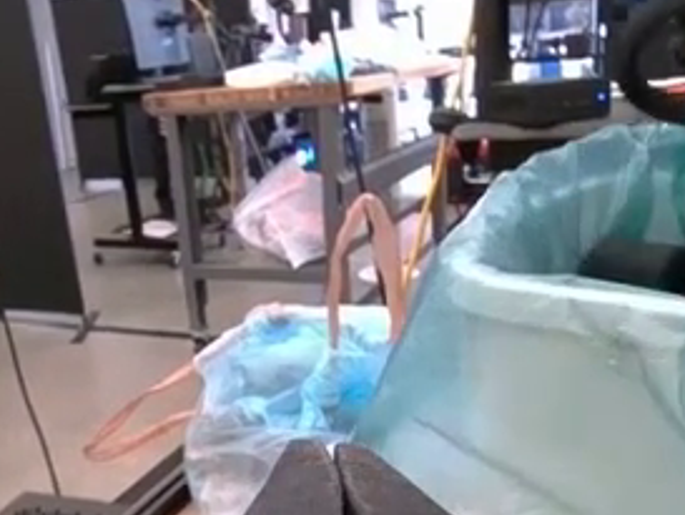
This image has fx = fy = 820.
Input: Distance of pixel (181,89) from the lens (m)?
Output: ~2.85 m
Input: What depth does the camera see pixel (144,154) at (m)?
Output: ~4.79 m
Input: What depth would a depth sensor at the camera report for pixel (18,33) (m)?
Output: ~3.27 m
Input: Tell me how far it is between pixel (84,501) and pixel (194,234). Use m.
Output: ~2.00 m
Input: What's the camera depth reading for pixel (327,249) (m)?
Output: ~2.78 m
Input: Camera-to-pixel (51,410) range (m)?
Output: ~2.73 m
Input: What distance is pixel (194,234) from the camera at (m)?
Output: ~2.98 m
